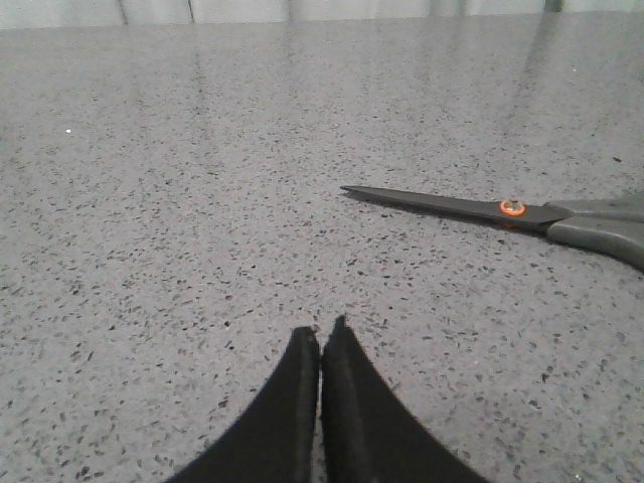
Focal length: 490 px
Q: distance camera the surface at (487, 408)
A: approximately 15.3 cm
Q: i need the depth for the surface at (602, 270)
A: approximately 20.6 cm
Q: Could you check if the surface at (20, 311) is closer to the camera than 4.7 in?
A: no
